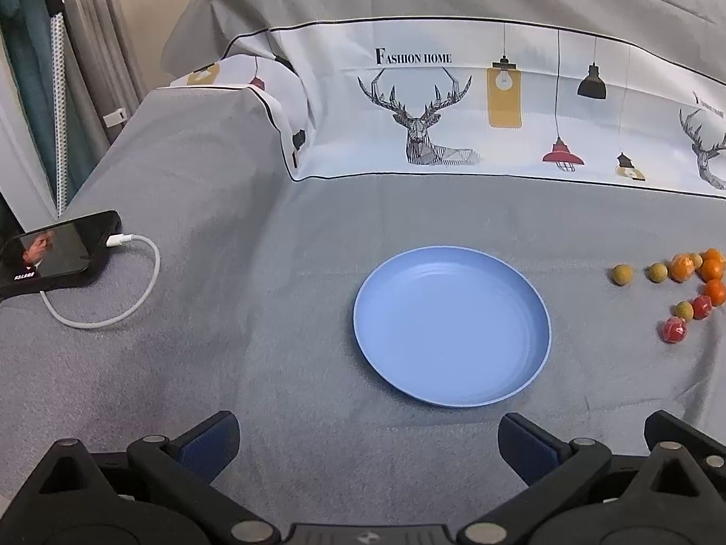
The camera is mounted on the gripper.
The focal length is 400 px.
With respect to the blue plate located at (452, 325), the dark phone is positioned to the left in the frame.
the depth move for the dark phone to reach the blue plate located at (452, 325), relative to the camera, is farther
